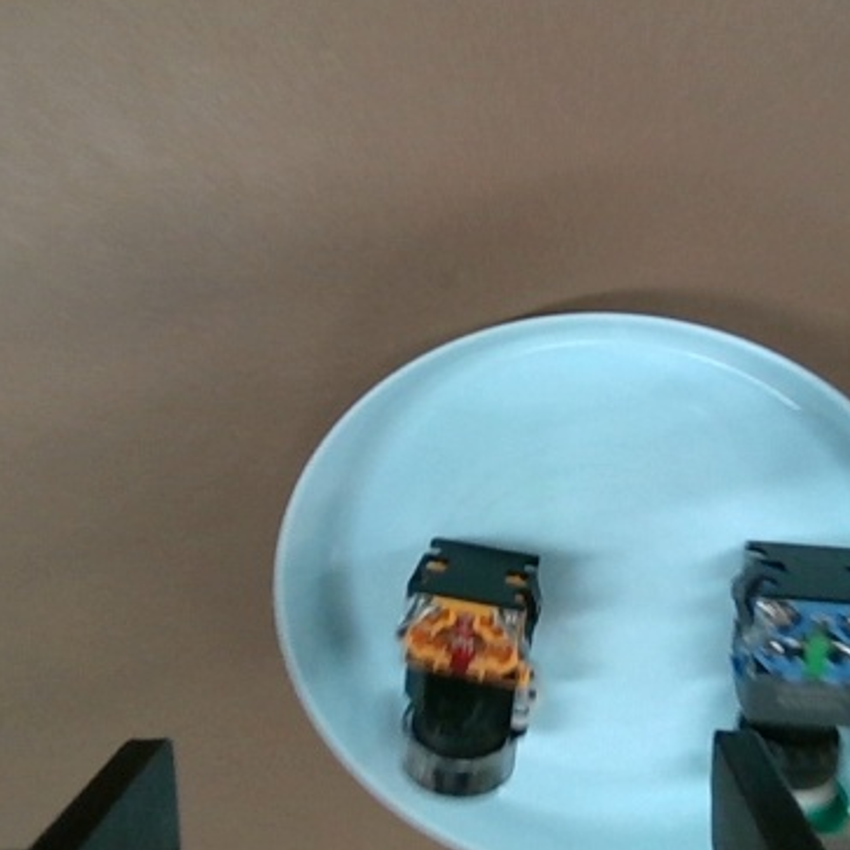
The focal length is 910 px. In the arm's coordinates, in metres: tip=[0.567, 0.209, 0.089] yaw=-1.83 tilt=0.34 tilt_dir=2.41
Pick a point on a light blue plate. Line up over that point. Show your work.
Light blue plate: at (621, 471)
Spot straight below the gripper: (525, 499)
Error right in the image ~ 0.026 m
Error up in the image ~ 0.010 m
Image right, in the arm's axes = (cos(yaw), sin(yaw)) = (cos(-1.83), sin(-1.83)) = (-0.256, -0.967)
Image up, in the arm's axes = (-sin(yaw), cos(yaw)) = (0.967, -0.256)
Move = error right * image right + error up * image up = 0.026 * (-0.256, -0.967) + 0.010 * (0.967, -0.256) = (0.003, -0.028) m
Target = tip + move = (0.567, 0.209) + (0.003, -0.028) = (0.570, 0.181) m
Length of the move = sqrt(0.003**2 + (-0.028)**2) = 0.028 m
Lined up already (within 0.02 m)? 0.028 >= 0.02, so no
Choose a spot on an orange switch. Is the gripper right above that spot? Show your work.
Orange switch: at (464, 668)
Spot straight below the gripper: (525, 499)
Error right in the image ~ -0.013 m
Error up in the image ~ -0.037 m
Image right, in the arm's axes = (cos(yaw), sin(yaw)) = (cos(-1.83), sin(-1.83)) = (-0.256, -0.967)
Image up, in the arm's axes = (-sin(yaw), cos(yaw)) = (0.967, -0.256)
Move = error right * image right + error up * image up = -0.013 * (-0.256, -0.967) + (-0.037) * (0.967, -0.256) = (-0.032, 0.022) m
Target = tip + move = (0.567, 0.209) + (-0.032, 0.022) = (0.535, 0.231) m
Length of the move = sqrt((-0.032)**2 + 0.022**2) = 0.039 m
Lined up (within 0.02 m)? 0.039 >= 0.02, so no
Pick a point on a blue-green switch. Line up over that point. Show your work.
Blue-green switch: at (813, 649)
Spot straight below the gripper: (525, 499)
Error right in the image ~ 0.077 m
Error up in the image ~ -0.024 m
Image right, in the arm's axes = (cos(yaw), sin(yaw)) = (cos(-1.83), sin(-1.83)) = (-0.256, -0.967)
Image up, in the arm's axes = (-sin(yaw), cos(yaw)) = (0.967, -0.256)
Move = error right * image right + error up * image up = 0.077 * (-0.256, -0.967) + (-0.024) * (0.967, -0.256) = (-0.043, -0.068) m
Target = tip + move = (0.567, 0.209) + (-0.043, -0.068) = (0.524, 0.141) m
Length of the move = sqrt((-0.043)**2 + (-0.068)**2) = 0.080 m
Lined up already (within 0.02 m)? 0.080 >= 0.02, so no
